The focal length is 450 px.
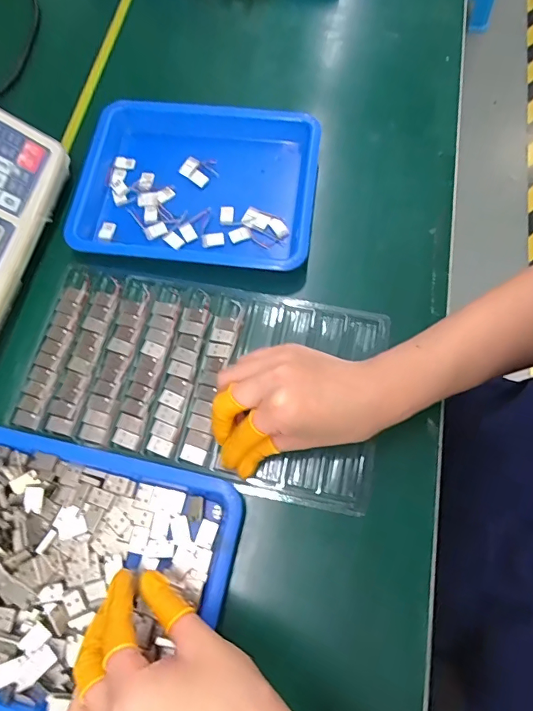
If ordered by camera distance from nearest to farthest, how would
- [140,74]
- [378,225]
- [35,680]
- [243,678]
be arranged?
1. [243,678]
2. [35,680]
3. [378,225]
4. [140,74]

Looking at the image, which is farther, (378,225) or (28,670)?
(378,225)

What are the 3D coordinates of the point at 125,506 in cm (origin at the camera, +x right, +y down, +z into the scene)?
(-10.5, 11.3, 33.4)

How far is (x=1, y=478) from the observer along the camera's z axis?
32.6 cm

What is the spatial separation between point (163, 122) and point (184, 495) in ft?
1.170

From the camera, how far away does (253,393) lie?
294mm

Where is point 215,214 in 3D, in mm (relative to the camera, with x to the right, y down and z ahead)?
(-48, -132, 419)

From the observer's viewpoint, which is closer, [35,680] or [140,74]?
[35,680]

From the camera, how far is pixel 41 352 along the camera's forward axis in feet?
1.241

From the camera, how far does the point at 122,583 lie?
28.5cm

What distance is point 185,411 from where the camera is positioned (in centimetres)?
35.8

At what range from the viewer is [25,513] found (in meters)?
0.319

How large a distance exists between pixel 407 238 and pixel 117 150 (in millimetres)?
297

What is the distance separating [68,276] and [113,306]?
53 mm

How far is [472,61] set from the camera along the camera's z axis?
1423 millimetres

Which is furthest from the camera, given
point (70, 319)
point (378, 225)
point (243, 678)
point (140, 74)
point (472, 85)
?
point (472, 85)

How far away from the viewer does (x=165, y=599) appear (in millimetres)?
272

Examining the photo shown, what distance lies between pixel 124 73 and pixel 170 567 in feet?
1.943

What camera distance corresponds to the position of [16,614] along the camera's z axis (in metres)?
0.297

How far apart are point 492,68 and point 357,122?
4.373ft

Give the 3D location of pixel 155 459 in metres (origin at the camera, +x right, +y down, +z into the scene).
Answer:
(-0.086, 0.080, 0.346)

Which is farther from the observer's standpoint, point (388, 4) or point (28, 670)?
point (388, 4)

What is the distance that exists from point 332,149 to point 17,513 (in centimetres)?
42.5
